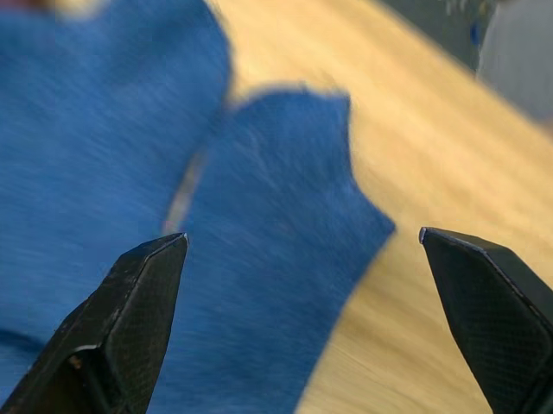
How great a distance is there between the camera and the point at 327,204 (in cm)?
18.4

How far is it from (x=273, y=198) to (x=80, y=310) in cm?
12.1

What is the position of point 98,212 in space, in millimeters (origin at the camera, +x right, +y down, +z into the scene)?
(-83, 3, 154)

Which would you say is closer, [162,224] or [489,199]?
[162,224]

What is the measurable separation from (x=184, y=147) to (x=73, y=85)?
5.7 centimetres

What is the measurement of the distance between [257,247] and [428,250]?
0.300 ft

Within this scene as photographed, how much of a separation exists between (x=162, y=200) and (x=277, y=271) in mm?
68

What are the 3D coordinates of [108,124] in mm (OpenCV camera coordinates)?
(-80, -38, 158)

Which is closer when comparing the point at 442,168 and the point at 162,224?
the point at 162,224

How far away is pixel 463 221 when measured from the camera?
20.6 cm

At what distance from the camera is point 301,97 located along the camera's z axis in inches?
7.14

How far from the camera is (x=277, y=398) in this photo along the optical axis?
17.2 centimetres

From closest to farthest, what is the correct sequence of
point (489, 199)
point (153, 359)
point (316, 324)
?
point (153, 359) → point (316, 324) → point (489, 199)

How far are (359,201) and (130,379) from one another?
0.487 ft

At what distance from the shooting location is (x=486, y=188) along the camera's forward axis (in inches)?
8.28

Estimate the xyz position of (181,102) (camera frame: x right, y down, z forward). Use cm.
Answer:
(-4.8, -5.1, 16.6)

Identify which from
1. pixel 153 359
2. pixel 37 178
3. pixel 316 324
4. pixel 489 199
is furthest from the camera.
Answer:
pixel 489 199

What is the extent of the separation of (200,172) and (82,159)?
54 mm

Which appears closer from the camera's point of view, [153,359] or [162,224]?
[153,359]

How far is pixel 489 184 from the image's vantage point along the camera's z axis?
21.1cm

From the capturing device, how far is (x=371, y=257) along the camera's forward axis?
0.188 m

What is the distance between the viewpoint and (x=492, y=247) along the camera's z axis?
0.078 meters

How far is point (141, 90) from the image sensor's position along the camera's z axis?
0.161 meters
